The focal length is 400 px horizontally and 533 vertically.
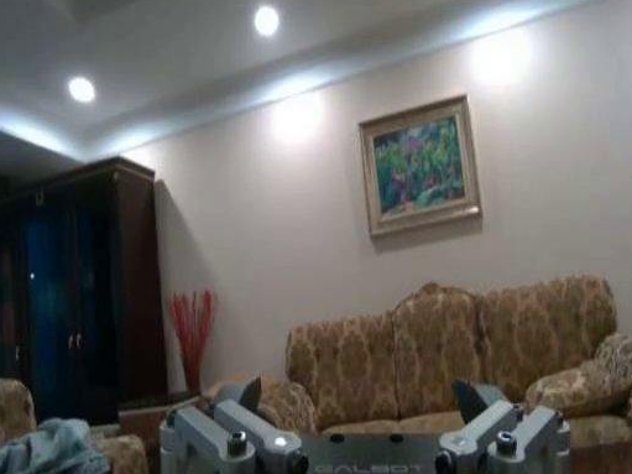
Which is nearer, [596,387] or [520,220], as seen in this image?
[596,387]

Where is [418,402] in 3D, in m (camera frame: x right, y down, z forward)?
(0.644, 0.779, 2.449)

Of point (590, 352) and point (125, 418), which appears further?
point (125, 418)

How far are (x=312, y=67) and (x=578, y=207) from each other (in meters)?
2.131

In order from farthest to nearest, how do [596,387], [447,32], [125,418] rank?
[447,32]
[125,418]
[596,387]

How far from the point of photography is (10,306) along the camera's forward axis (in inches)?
136.12

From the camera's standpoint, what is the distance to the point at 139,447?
1.832 m

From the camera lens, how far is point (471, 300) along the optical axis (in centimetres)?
255.6

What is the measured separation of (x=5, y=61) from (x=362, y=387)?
3028mm

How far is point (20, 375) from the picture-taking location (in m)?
3.329

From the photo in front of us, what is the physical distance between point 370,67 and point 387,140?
48.1 centimetres

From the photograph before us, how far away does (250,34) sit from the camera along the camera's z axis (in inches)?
119.93

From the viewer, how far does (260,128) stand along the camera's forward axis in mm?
3417

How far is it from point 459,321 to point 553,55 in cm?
159.1

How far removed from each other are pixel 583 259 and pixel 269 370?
2322mm

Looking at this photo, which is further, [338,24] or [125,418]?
[338,24]

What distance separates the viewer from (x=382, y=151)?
3.067 metres

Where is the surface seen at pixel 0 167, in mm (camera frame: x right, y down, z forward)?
(-2854, -467, 3771)

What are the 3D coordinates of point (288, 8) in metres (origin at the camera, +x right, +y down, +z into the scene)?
(-0.187, -1.196, 2.849)

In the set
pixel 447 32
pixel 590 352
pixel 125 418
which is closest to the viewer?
pixel 590 352

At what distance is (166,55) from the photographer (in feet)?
10.307

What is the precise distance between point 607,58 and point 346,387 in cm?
245.4

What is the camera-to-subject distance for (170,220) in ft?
11.813
